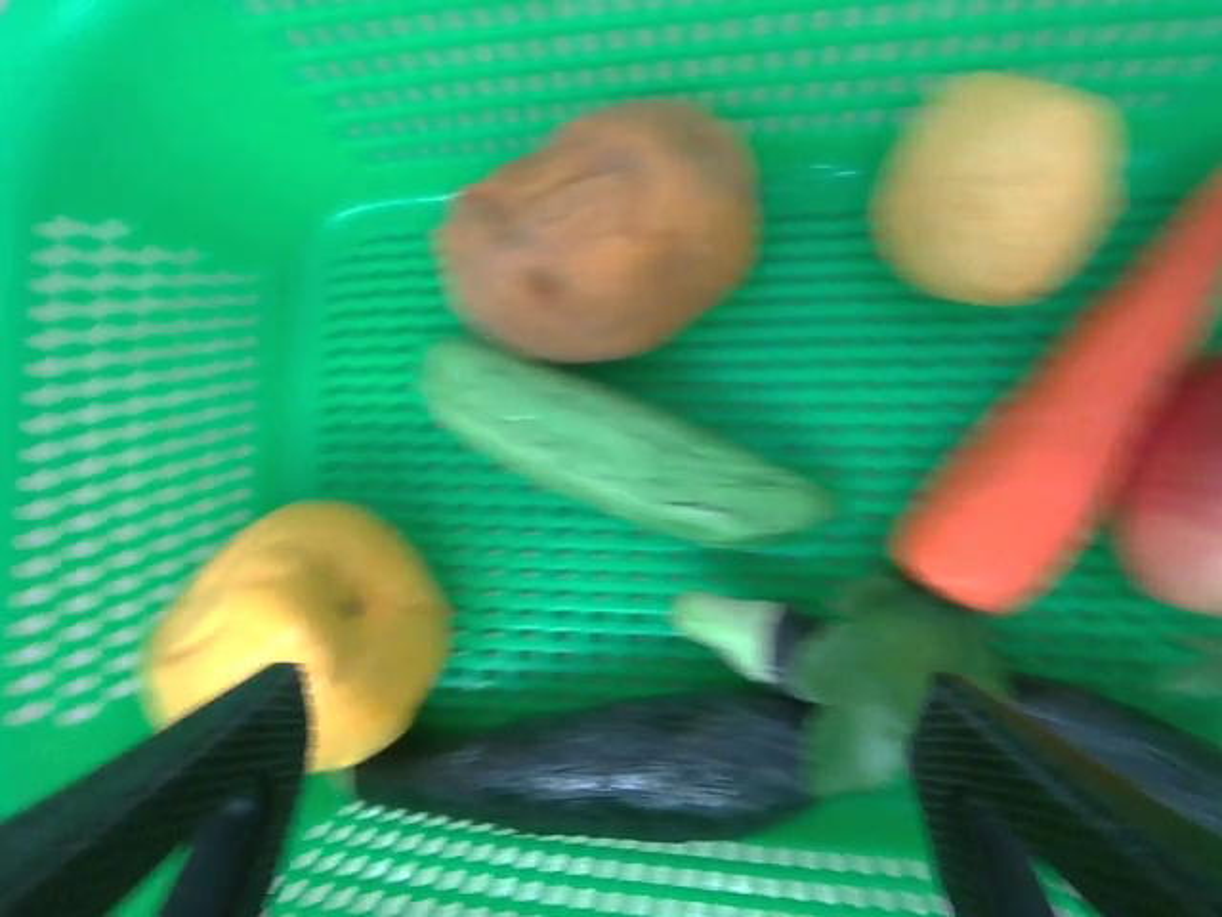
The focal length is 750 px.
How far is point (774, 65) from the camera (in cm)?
19.9
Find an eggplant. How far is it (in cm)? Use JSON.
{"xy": [573, 765], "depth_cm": 20.4}
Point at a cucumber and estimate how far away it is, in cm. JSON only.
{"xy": [611, 459], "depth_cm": 20.4}
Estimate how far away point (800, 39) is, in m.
0.19
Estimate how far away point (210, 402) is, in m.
0.23
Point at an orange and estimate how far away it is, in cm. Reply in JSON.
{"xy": [296, 621], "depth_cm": 19.8}
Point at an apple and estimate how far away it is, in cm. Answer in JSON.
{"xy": [1175, 497], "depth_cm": 17.9}
